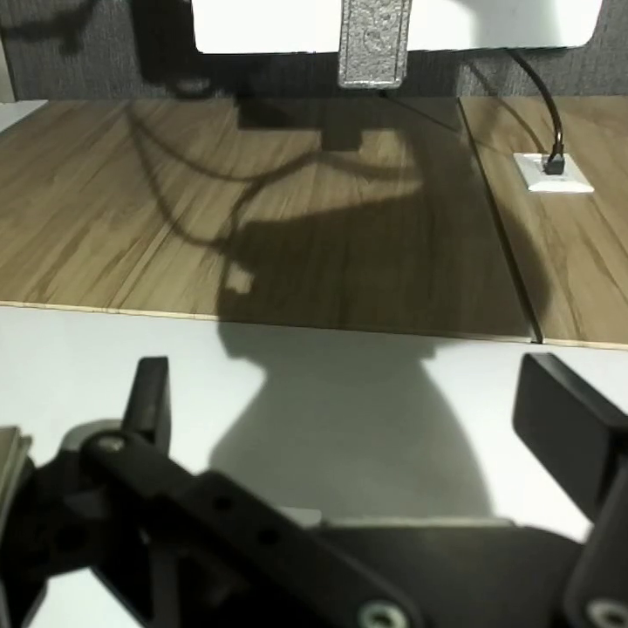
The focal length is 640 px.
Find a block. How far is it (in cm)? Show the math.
Location: (374, 44)
Endpoints: (339, 42), (406, 46)
Size in pixels = √((406 − 339)² + (46 − 42)²) = 67 px
Physical size ≈ 5.1 cm
Distance from the camera = focal length × physical size / size in pixels = 640 × 5.1 / 67 = 48.7 cm
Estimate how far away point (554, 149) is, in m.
0.967
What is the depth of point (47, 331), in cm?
70.2
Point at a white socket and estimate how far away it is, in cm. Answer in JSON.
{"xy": [555, 184], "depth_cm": 92.4}
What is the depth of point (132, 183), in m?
1.051
